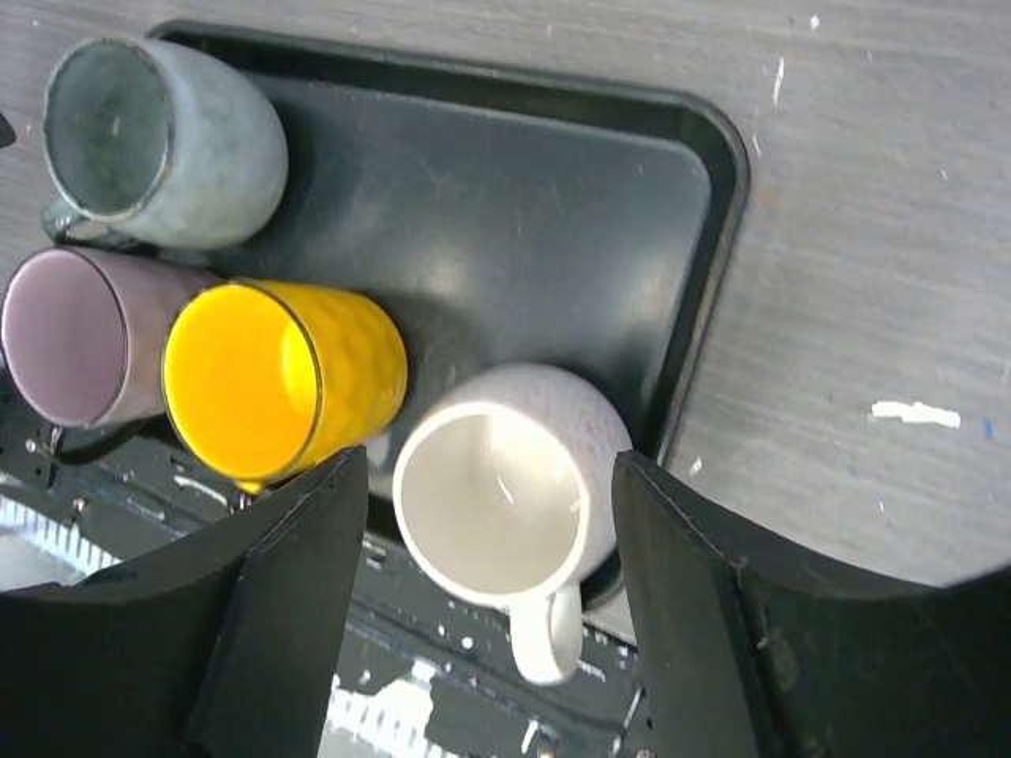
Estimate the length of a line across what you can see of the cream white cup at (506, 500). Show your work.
True span ≈ 9.9 cm
Endpoints: (475, 603), (548, 366)
Span in pixels = √((548 - 475)² + (603 - 366)²) = 248 px
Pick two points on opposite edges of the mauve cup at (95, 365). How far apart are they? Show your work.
True span ≈ 8.6 cm
Endpoints: (84, 427), (117, 255)
Span in pixels = √((117 - 84)² + (427 - 255)²) = 175 px
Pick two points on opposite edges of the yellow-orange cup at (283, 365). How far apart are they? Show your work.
True span ≈ 11.1 cm
Endpoints: (173, 421), (386, 314)
Span in pixels = √((386 - 173)² + (421 - 314)²) = 238 px
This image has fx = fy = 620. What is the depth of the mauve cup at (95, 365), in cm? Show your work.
Distance = focal length × true span / span in pixels = 620 × 8.6 / 175 = 30.5 cm
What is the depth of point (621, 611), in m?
0.309
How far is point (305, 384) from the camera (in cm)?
34.0
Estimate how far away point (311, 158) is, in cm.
33.8
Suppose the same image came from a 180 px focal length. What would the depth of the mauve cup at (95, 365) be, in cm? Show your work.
Distance = focal length × true span / span in pixels = 180 × 8.6 / 175 = 8.8 cm
